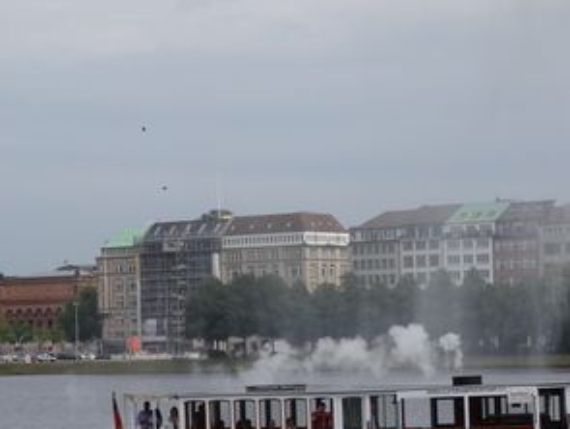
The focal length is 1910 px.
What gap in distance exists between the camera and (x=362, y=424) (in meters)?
62.9

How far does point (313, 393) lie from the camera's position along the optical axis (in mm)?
62792

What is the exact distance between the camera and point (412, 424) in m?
63.6

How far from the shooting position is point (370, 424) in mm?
62834

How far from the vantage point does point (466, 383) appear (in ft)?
207

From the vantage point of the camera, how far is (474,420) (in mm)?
62146

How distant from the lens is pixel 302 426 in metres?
63.9

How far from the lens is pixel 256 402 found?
6453 cm

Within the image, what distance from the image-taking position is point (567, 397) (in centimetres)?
6143
